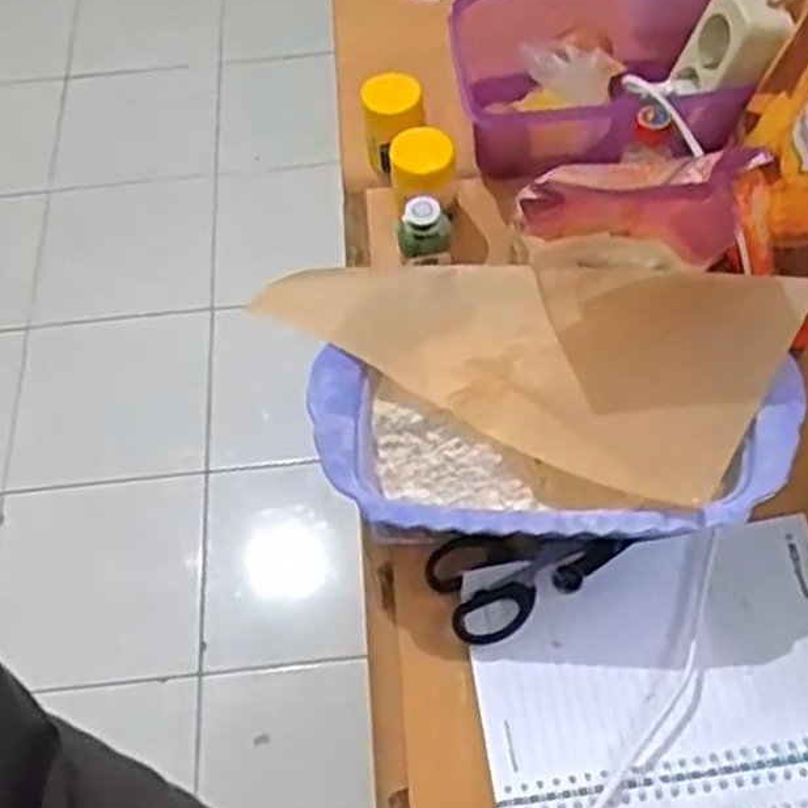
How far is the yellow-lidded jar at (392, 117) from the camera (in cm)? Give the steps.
Edge pixels: (370, 77), (386, 176)
Physical size ≈ 7.5 cm
Size in pixels = √((386 − 370)² + (176 − 77)²) = 100 px
Focal length ≈ 990 px
Depth = focal length × physical size / size in pixels = 990 × 7.5 / 100 = 74.2 cm
